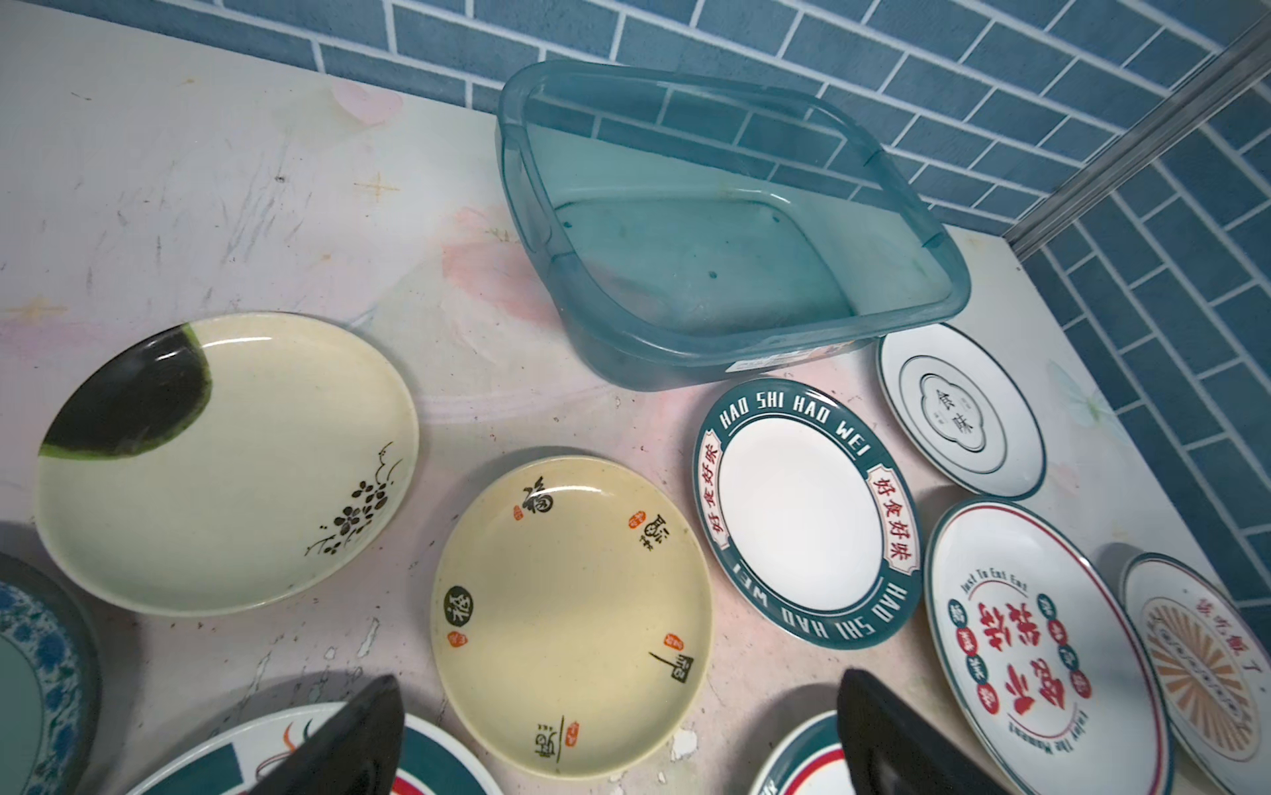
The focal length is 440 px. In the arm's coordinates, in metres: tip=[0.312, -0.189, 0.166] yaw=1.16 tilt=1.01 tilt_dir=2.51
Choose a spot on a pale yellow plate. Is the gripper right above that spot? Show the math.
Pale yellow plate: pixel (571, 589)
Where the gripper would land: (520, 686)
Offset right in the picture ≈ 0.023 m
Offset up in the picture ≈ 0.045 m
Picture right, in the arm's axes = (cos(yaw), sin(yaw)) = (cos(1.16), sin(1.16)) = (0.399, 0.917)
Picture up, in the arm's axes = (-sin(yaw), cos(yaw)) = (-0.917, 0.399)
Move = offset right · picture right + offset up · picture up = 0.023 · (0.399, 0.917) + 0.045 · (-0.917, 0.399) = (-0.032, 0.039) m
Target = tip + move = (0.312, -0.189) + (-0.032, 0.039) = (0.280, -0.150) m
Distance to move = √((-0.032)² + 0.039²) = 0.050 m
Lined up (within 0.02 m)? 0.050 ≥ 0.02, so no
